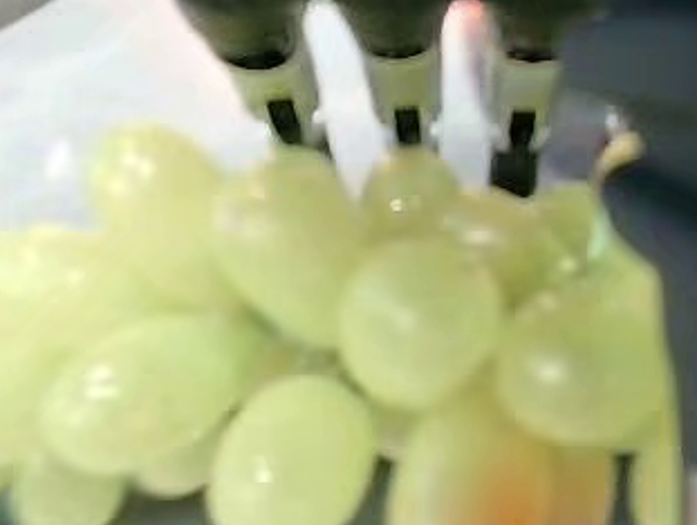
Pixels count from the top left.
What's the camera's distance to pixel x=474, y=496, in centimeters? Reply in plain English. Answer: The distance between the lens and pixel x=474, y=496 is 10.1 cm.
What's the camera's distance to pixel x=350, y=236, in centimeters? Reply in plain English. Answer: The distance between the lens and pixel x=350, y=236 is 12.4 cm.
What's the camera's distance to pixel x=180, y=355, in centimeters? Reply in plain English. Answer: The distance between the lens and pixel x=180, y=355 is 12.6 cm.
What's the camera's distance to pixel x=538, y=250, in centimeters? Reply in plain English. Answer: The distance between the lens and pixel x=538, y=250 is 12.1 cm.
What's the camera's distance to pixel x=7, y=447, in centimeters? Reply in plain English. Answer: The distance between the lens and pixel x=7, y=447 is 14.5 cm.
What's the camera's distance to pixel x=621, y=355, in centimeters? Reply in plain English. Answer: The distance between the lens and pixel x=621, y=355 is 9.6 cm.
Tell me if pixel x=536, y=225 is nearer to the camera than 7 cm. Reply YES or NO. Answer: NO
